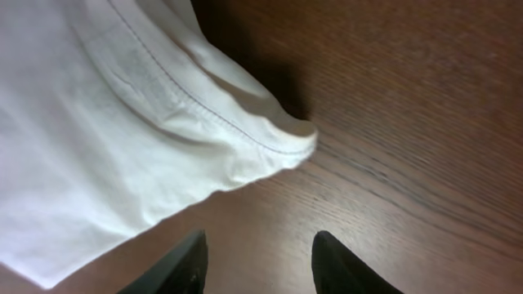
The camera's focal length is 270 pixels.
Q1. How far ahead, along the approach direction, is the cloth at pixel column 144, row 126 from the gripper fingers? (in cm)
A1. Looks like 8.3 cm.

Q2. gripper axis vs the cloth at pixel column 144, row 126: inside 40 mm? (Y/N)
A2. N

